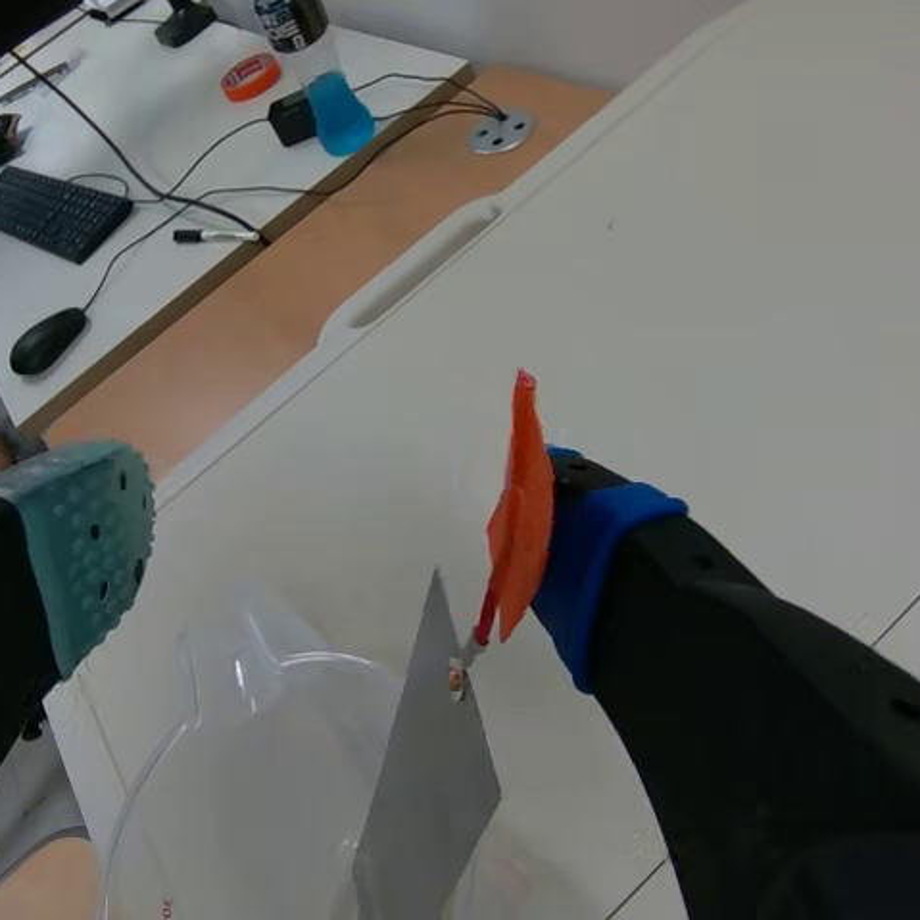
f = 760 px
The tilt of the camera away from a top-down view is 37 degrees.
